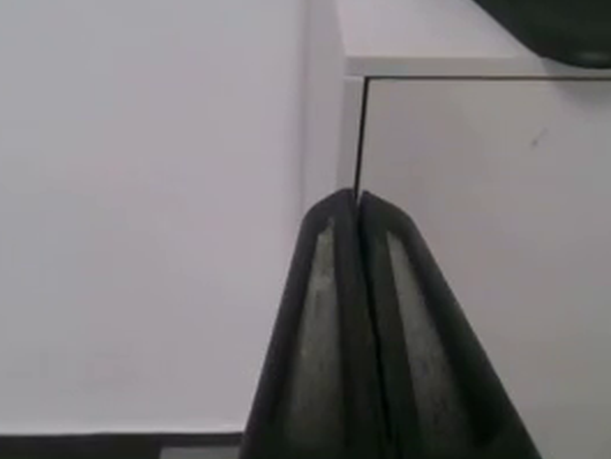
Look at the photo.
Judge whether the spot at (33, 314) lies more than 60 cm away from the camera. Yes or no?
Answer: yes
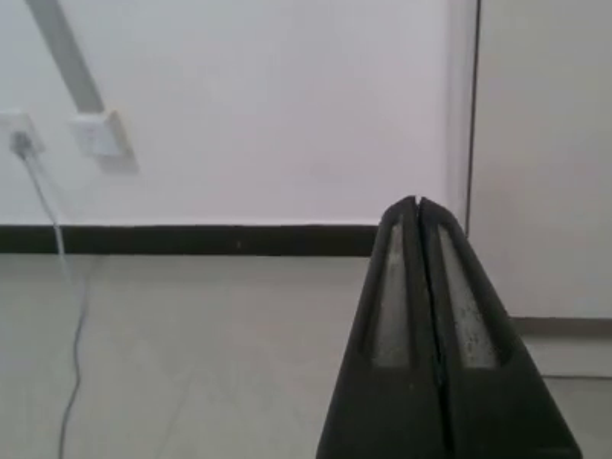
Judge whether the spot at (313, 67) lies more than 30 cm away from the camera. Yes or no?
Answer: yes
